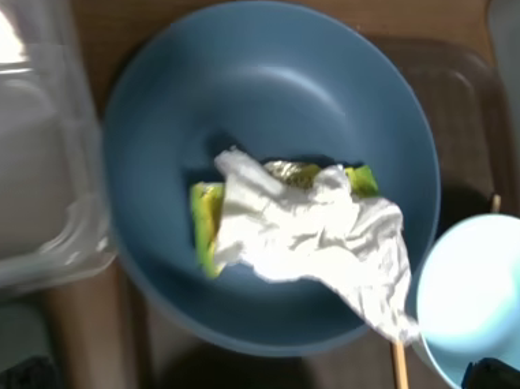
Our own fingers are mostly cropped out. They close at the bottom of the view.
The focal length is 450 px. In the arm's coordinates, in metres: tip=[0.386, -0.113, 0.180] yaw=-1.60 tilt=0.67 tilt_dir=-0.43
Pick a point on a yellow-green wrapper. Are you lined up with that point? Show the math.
Yellow-green wrapper: pixel (206, 225)
Going straight down, the gripper lands at: (168, 326)
Offset right in the image: about 0.017 m
Offset up in the image: about 0.059 m
Image right, in the arm's axes = (cos(yaw), sin(yaw)) = (cos(-1.60), sin(-1.60)) = (-0.029, -1.000)
Image up, in the arm's axes = (-sin(yaw), cos(yaw)) = (1.000, -0.029)
Move = offset right * image right + offset up * image up = 0.017 * (-0.029, -1.000) + 0.059 * (1.000, -0.029) = (0.059, -0.019) m
Target = tip + move = (0.386, -0.113) + (0.059, -0.019) = (0.445, -0.132) m
Distance to move = sqrt(0.059^2 + (-0.019)^2) = 0.062 m
Lined up (within 0.02 m)? 0.062 >= 0.02, so no
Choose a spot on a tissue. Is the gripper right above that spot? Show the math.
Tissue: pixel (314, 232)
Going straight down, the gripper lands at: (168, 326)
Offset right in the image: about 0.076 m
Offset up in the image: about 0.055 m
Image right, in the arm's axes = (cos(yaw), sin(yaw)) = (cos(-1.60), sin(-1.60)) = (-0.029, -1.000)
Image up, in the arm's axes = (-sin(yaw), cos(yaw)) = (1.000, -0.029)
Move = offset right * image right + offset up * image up = 0.076 * (-0.029, -1.000) + 0.055 * (1.000, -0.029) = (0.053, -0.078) m
Target = tip + move = (0.386, -0.113) + (0.053, -0.078) = (0.439, -0.191) m
Distance to move = sqrt(0.053^2 + (-0.078)^2) = 0.094 m
Lined up (within 0.02 m)? 0.094 >= 0.02, so no
